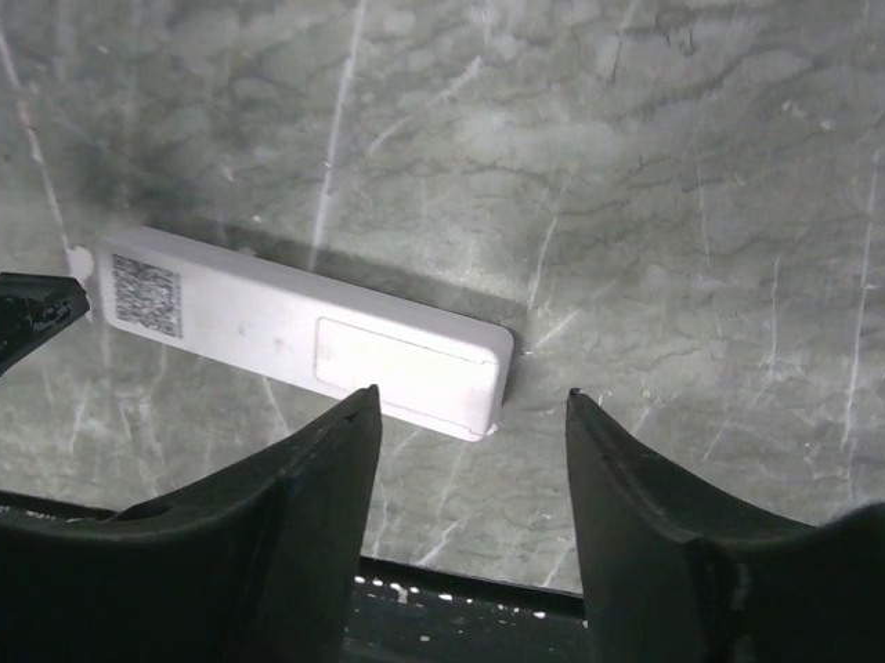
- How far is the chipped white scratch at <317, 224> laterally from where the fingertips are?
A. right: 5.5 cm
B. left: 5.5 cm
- B
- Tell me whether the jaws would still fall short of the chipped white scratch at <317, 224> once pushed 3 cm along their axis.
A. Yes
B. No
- A
